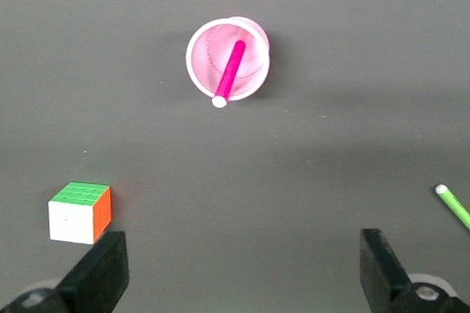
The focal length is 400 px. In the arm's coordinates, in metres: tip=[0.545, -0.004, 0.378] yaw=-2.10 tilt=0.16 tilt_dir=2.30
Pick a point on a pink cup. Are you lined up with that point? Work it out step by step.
Pink cup: at (207, 55)
Where the gripper would land: (276, 83)
Error right in the picture: about -0.088 m
Error up in the picture: about 0.043 m
Picture right, in the arm's axes = (cos(yaw), sin(yaw)) = (cos(-2.10), sin(-2.10)) = (-0.505, -0.863)
Picture up, in the arm's axes = (-sin(yaw), cos(yaw)) = (0.863, -0.505)
Move = error right * picture right + error up * picture up = -0.088 * (-0.505, -0.863) + 0.043 * (0.863, -0.505) = (0.082, 0.054) m
Target = tip + move = (0.545, -0.004) + (0.082, 0.054) = (0.627, 0.050) m
Length of the move = sqrt(0.082^2 + 0.054^2) = 0.098 m
Lined up (within 0.02 m)? 0.098 >= 0.02, so no
